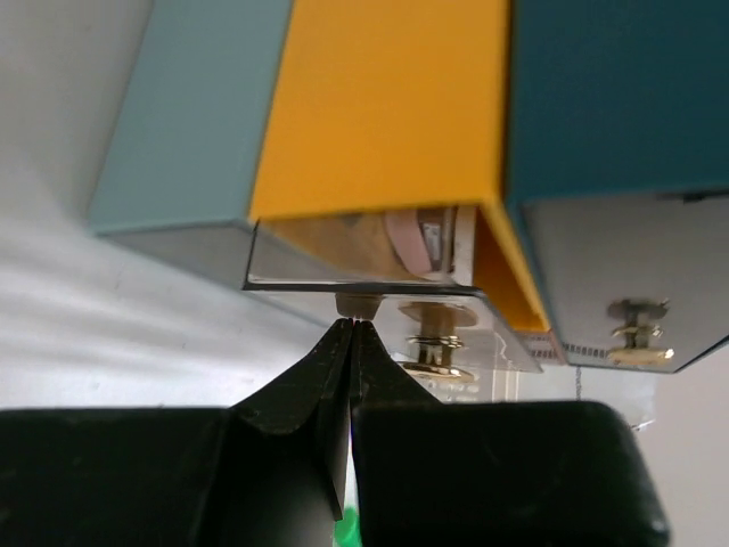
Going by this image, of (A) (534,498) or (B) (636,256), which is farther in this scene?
(B) (636,256)

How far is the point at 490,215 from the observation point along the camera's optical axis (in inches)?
4.12

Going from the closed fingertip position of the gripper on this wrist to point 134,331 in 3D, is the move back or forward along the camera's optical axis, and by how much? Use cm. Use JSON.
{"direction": "forward", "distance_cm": 4.0}

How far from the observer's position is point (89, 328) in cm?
17.2

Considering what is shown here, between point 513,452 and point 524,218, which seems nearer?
point 513,452

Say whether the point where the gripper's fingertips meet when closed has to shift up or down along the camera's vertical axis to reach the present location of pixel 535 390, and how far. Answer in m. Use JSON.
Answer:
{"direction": "down", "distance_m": 0.137}

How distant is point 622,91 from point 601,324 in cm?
14.5

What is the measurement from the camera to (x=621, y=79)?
93 millimetres

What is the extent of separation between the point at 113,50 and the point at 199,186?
0.088 meters

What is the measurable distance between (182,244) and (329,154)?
0.252 feet

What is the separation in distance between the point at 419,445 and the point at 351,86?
0.373ft

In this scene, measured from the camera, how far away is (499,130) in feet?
0.334

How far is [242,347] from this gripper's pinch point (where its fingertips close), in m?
0.121

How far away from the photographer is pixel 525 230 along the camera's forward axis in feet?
0.370

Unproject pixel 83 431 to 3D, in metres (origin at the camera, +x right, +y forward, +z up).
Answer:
(-0.021, 0.033, -0.011)

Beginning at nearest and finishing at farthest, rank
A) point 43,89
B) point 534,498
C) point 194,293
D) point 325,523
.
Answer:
point 534,498 → point 325,523 → point 43,89 → point 194,293

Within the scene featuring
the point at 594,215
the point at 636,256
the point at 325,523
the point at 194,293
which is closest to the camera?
the point at 325,523

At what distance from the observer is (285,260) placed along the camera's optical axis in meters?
0.125

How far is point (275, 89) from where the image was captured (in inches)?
5.53

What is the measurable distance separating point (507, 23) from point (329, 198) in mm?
62

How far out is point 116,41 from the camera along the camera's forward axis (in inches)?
7.09

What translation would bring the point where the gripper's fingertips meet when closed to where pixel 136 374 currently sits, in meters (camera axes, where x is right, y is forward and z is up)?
(-0.094, 0.041, -0.024)

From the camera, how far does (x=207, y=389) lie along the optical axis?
227mm

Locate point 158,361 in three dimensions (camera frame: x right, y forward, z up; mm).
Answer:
(-94, 201, -37)

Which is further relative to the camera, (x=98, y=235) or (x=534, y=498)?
(x=98, y=235)

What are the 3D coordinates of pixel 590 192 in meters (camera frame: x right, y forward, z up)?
(0.046, 0.092, 0.018)

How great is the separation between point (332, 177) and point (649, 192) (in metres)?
0.073
